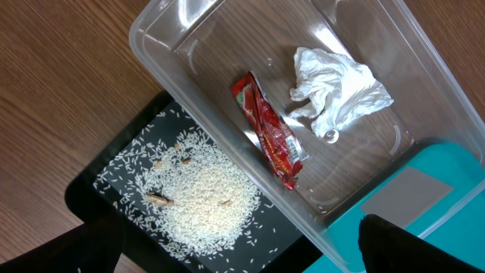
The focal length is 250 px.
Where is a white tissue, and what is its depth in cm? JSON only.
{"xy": [341, 87], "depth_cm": 24.6}
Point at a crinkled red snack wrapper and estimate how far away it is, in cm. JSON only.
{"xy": [283, 152], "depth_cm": 29.3}
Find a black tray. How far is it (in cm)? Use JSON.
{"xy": [88, 203], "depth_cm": 29.4}
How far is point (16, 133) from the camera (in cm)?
29.4
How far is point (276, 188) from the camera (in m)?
0.247
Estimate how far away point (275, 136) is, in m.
0.289
